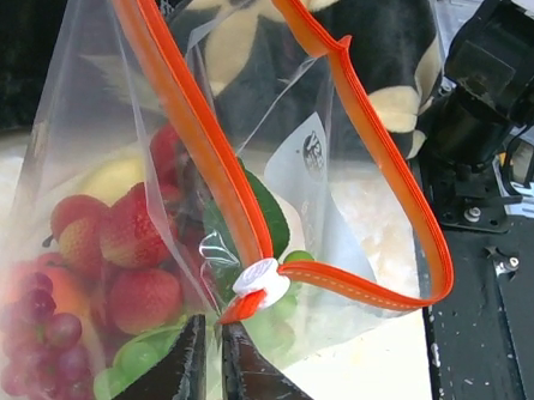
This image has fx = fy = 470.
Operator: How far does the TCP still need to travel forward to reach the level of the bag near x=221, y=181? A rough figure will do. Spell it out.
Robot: three centimetres
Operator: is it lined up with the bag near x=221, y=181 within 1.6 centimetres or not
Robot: no
